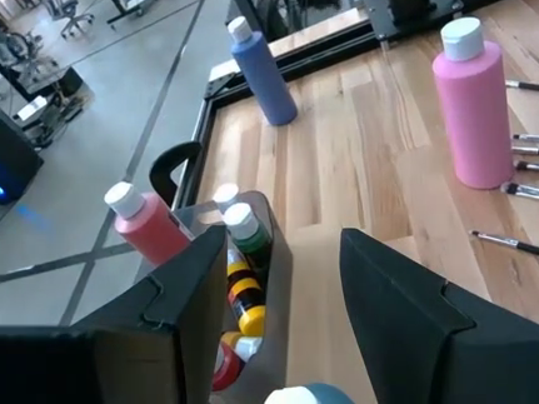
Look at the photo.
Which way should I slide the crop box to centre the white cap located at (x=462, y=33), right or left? right
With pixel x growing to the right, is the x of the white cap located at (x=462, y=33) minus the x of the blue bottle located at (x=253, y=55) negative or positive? positive
